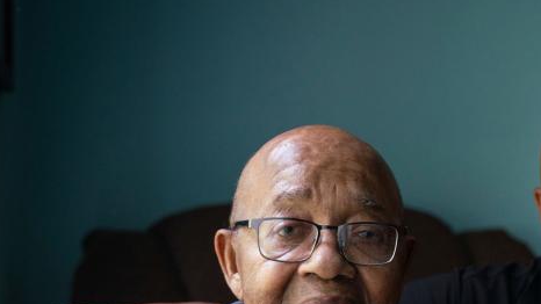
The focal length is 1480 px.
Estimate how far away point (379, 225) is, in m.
1.248
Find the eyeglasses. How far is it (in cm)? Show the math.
Position in the image: (308, 238)
Opposite edges: (233, 229), (396, 243)
Span in pixels = √((396 - 233)² + (243 - 229)²) = 164 px
Physical span ≈ 13.6 cm
Depth = focal length · physical span / span in pixels = 1480 · 13.6 / 164 = 122.7 cm
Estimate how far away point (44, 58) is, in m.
1.948
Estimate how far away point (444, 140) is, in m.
2.129
